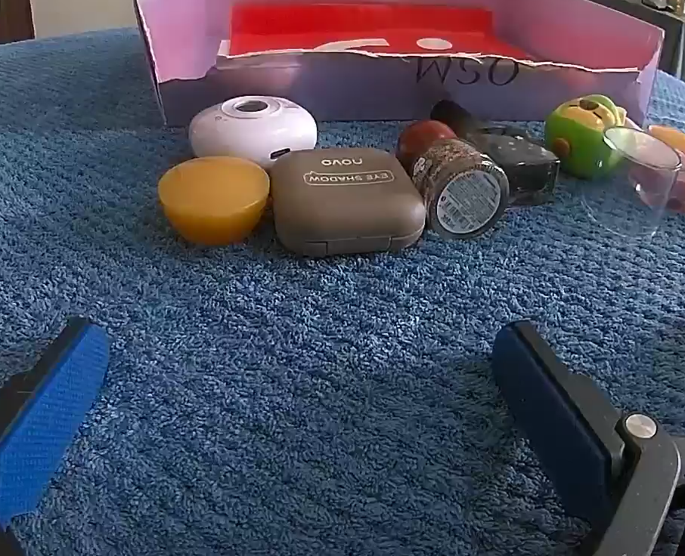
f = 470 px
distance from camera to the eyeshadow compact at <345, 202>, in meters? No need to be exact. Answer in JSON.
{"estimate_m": 0.14}

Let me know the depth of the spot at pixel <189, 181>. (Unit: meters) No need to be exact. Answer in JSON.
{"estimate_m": 0.14}

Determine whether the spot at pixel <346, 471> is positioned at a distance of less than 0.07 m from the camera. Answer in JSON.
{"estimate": false}

